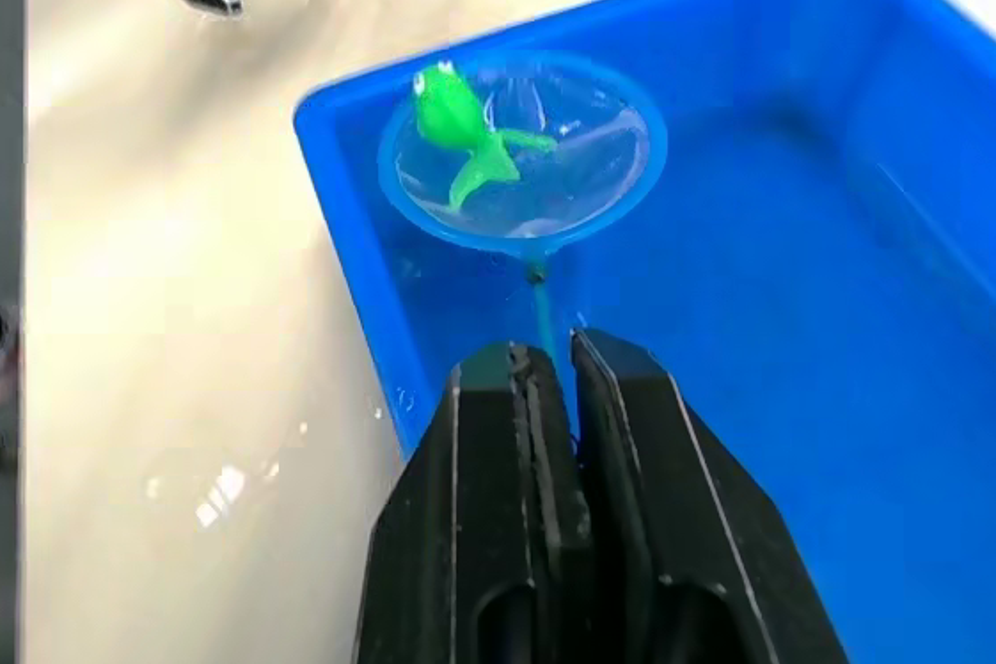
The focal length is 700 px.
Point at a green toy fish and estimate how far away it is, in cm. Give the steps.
Pixel: (448, 109)
Edges: (448, 62), (506, 182)
Size in pixels = sqrt((506 - 448)**2 + (182 - 62)**2) = 133 px
Real size ~ 3.4 cm
Depth = focal length * real size / size in pixels = 700 * 3.4 / 133 = 17.9 cm
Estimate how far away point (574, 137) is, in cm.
17.9
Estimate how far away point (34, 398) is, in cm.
25.6
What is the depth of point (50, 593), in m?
0.217
